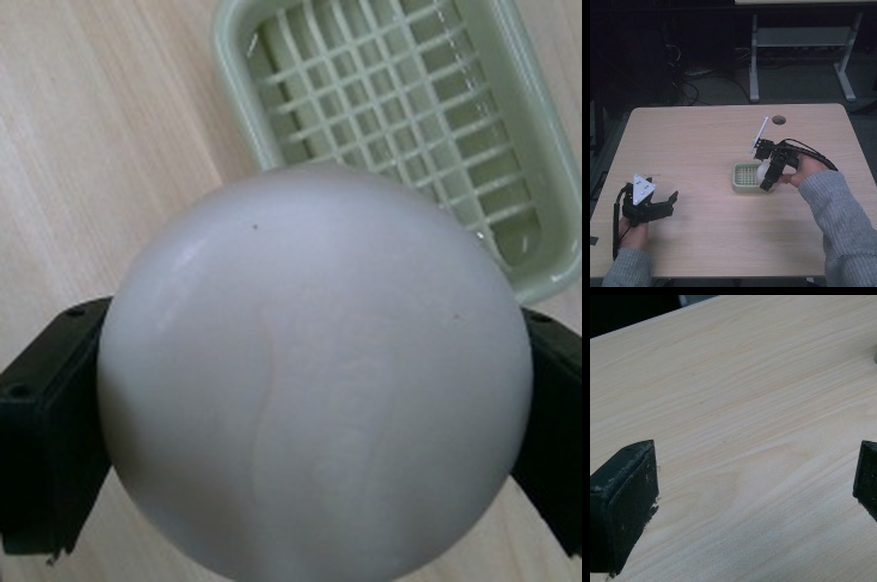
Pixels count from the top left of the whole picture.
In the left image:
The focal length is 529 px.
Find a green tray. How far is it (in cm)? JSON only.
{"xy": [413, 115], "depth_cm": 17.0}
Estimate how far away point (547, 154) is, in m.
0.155
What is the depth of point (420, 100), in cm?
16.9
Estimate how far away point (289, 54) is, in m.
0.168
